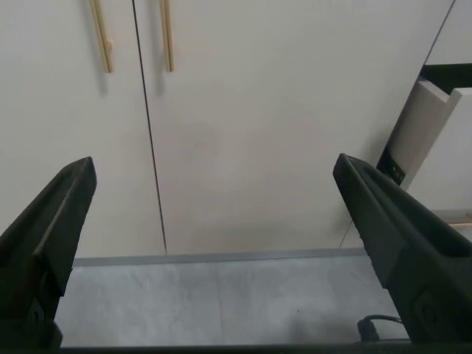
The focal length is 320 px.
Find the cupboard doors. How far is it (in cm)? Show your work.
Position in the image: (252, 118)
Edges: (154, 127), (392, 127)
Size in the image = 392 − 154 = 238 px
Actual size ≈ 37.0 cm
Depth = focal length × actual size ÷ size in the image = 320 × 37.0 ÷ 238 = 49.7 cm
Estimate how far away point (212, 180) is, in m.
0.56
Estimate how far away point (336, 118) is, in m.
0.48
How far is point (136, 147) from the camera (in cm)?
49.9
